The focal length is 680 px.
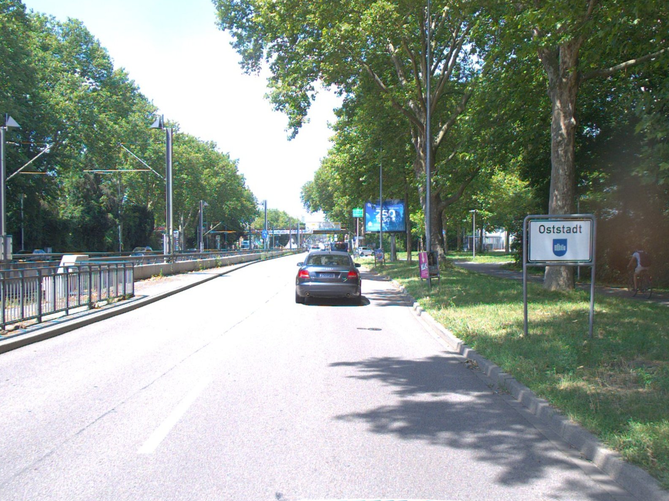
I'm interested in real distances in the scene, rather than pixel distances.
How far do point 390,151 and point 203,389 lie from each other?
4147 cm

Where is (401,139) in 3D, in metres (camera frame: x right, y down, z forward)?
(4.63, -7.25, 46.68)

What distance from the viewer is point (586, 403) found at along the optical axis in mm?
6249

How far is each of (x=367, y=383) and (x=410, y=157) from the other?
1627 inches

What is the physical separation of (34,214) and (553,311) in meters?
53.1

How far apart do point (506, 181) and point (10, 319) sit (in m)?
57.2

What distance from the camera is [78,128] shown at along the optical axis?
66955 millimetres

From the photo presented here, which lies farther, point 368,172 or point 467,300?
point 368,172

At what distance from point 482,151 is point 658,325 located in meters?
17.4

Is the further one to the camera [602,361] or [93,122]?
[93,122]

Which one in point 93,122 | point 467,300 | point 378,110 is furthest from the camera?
point 93,122

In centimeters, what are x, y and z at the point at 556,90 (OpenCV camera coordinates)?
(583, -402, 1781)

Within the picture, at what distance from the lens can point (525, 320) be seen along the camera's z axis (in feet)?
41.3

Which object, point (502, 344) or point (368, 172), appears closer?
point (502, 344)

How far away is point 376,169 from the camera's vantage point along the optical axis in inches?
1989

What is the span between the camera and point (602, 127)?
34.3 m

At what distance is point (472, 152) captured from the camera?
112 ft

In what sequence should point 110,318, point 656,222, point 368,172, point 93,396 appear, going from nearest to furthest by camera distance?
point 93,396
point 110,318
point 656,222
point 368,172

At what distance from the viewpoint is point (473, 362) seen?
938 centimetres

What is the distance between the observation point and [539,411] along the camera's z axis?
6.61 meters

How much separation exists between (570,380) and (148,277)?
75.7 ft

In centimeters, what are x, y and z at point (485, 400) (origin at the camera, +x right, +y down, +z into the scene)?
(158, 150, 711)

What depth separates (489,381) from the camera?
804 centimetres
